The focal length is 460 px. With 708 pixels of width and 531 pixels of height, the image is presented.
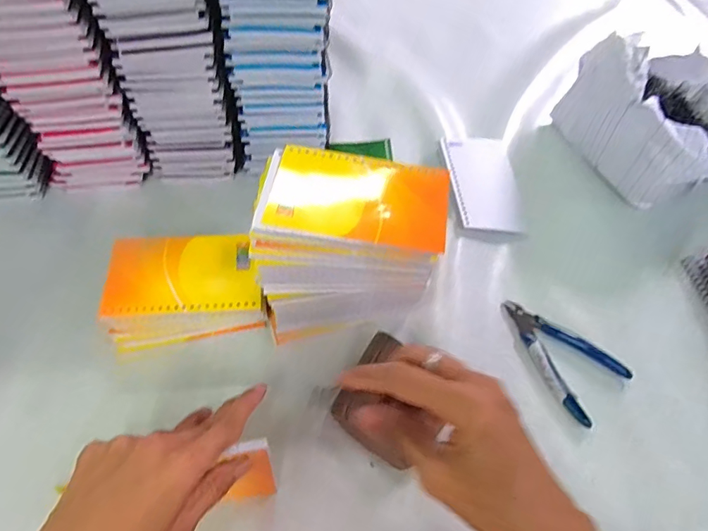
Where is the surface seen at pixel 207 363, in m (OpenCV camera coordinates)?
(-0.130, 0.087, 0.406)

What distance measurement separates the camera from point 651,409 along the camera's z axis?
413 millimetres

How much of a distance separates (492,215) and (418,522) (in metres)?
0.320

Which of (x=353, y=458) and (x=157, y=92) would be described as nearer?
(x=353, y=458)

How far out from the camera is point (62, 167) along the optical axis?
478 mm

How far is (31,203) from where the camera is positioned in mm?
496

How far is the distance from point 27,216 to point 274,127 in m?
0.289

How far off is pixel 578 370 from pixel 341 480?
23.1cm

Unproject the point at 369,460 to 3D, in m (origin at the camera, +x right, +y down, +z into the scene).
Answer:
(0.012, 0.157, 0.374)

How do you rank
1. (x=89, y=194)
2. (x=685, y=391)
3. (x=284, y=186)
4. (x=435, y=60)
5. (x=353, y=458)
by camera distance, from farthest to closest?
(x=435, y=60) → (x=89, y=194) → (x=685, y=391) → (x=353, y=458) → (x=284, y=186)

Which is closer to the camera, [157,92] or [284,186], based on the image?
[284,186]

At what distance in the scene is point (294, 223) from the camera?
32.6 cm

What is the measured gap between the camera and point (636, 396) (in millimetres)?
417

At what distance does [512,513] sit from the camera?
8.76 inches

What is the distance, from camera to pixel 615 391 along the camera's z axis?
419mm

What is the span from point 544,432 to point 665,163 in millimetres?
296

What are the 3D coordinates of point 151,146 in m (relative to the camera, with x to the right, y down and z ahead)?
(-0.219, -0.128, 0.489)

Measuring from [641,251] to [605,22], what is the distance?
485mm

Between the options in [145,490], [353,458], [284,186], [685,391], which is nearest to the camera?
[145,490]

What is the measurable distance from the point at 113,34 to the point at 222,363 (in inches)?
11.66

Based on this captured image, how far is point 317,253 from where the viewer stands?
1.091 feet

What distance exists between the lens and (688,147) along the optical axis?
1.510 ft

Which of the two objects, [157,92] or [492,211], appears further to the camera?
[492,211]
